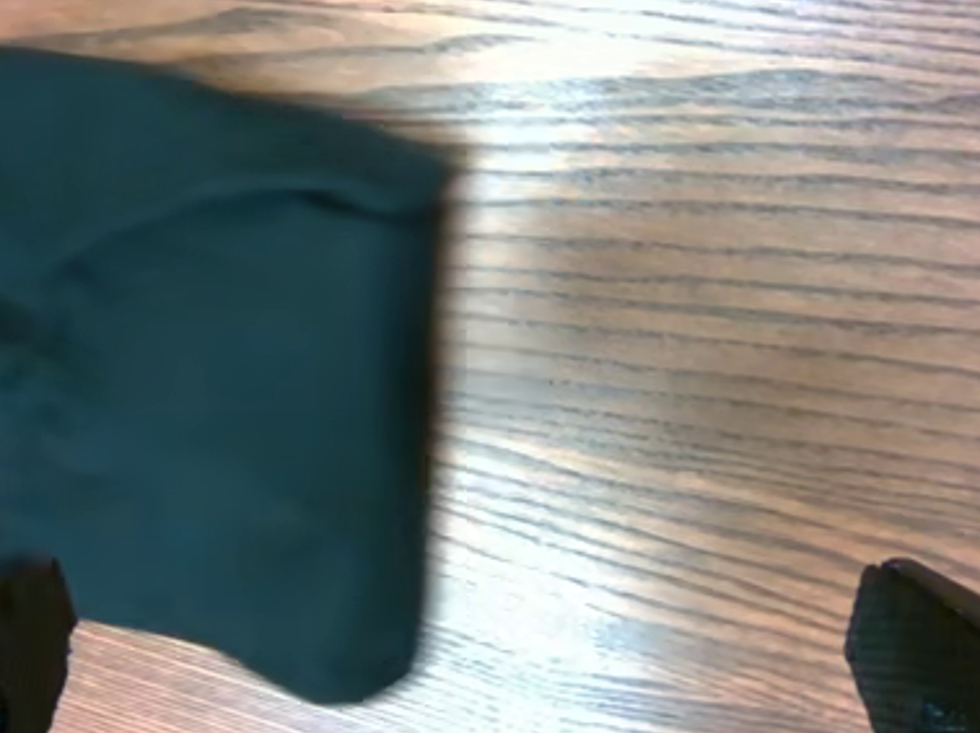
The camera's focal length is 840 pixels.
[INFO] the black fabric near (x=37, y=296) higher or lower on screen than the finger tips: higher
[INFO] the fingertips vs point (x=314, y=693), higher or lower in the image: higher
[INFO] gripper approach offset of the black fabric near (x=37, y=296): 7.5 inches
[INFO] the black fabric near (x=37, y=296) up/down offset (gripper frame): 2.0 inches down
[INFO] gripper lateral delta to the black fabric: 5.8 inches to the left
